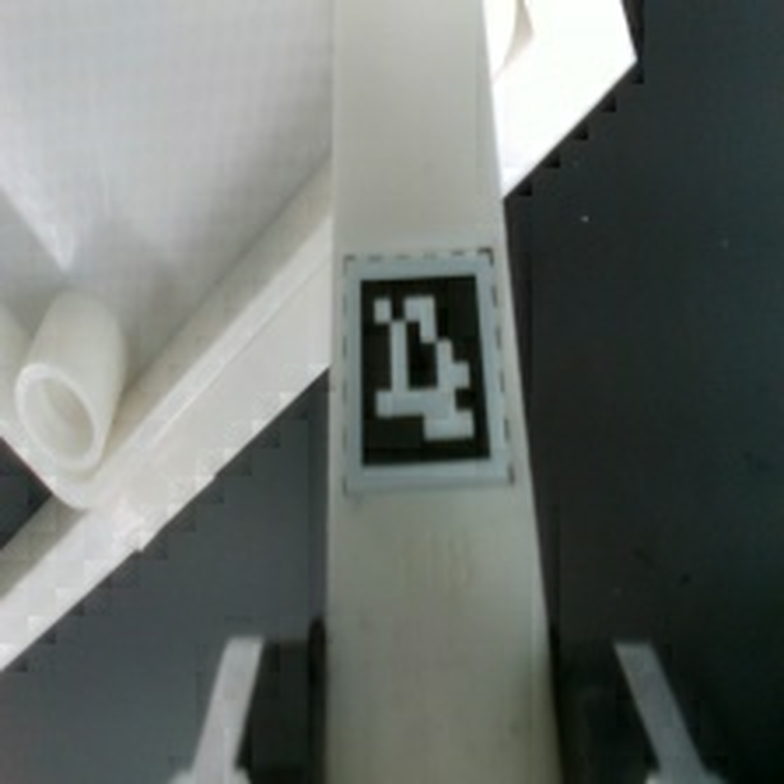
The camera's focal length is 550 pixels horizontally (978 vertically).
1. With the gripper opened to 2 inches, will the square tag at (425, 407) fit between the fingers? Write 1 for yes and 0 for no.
1
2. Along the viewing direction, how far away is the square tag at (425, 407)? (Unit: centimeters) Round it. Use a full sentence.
The square tag at (425, 407) is at a depth of 8 centimeters.
